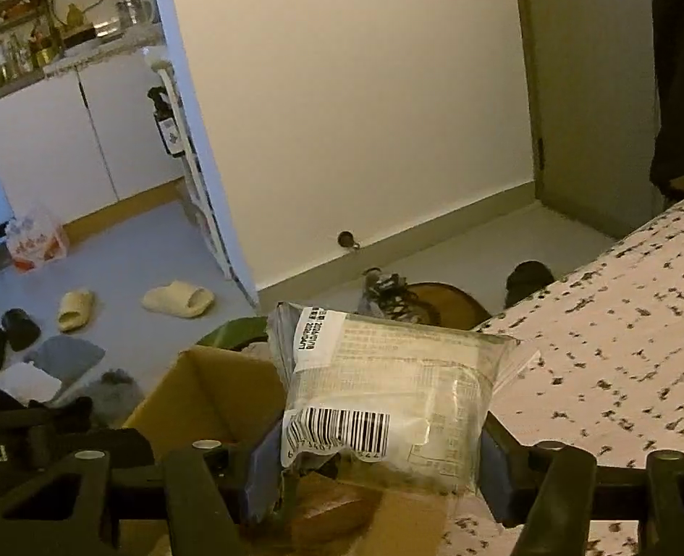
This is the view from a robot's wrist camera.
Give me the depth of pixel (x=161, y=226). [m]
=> 2.051 m.
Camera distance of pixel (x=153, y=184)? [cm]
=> 229.0 cm.
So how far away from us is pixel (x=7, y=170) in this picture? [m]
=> 1.987 m.
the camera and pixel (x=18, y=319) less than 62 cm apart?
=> No.
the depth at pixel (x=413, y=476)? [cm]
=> 11.6 cm.
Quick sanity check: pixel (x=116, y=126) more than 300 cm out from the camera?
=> No.
